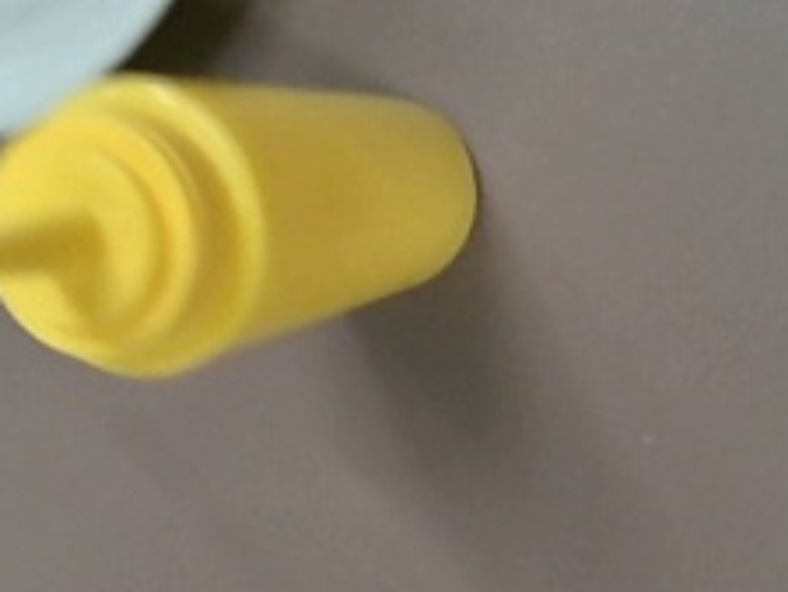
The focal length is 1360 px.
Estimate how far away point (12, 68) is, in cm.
35.8
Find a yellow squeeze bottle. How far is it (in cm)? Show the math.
Position in the image: (176, 222)
Edge pixels: (51, 112), (148, 375)
Size in pixels = sqrt((148 - 51)**2 + (375 - 112)**2) = 280 px
Physical size ~ 4.3 cm
Distance = focal length * physical size / size in pixels = 1360 * 4.3 / 280 = 20.9 cm
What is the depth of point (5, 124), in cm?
35.0
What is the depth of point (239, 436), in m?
0.372
